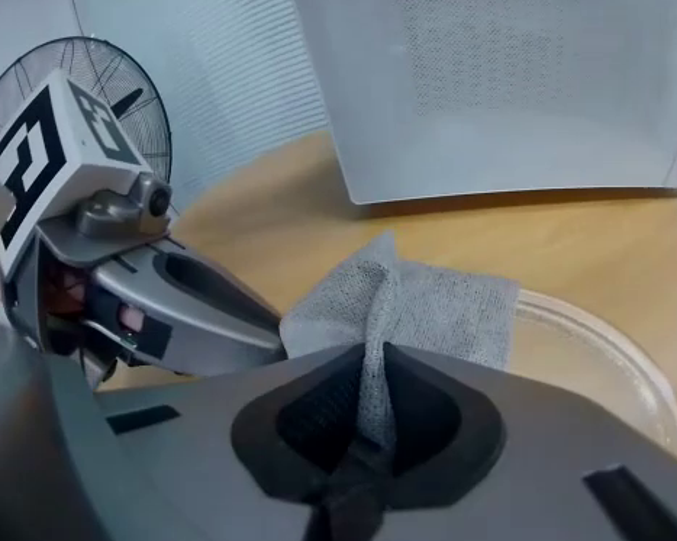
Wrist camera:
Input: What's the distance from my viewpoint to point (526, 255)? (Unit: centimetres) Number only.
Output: 12.6
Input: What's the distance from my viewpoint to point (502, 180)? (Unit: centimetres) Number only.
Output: 13.8
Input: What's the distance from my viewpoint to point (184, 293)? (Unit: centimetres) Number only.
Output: 10.0
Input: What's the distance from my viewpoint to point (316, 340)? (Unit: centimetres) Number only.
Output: 12.6
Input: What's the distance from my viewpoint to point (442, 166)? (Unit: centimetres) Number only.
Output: 14.3
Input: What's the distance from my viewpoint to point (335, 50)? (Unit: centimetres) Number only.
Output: 9.6
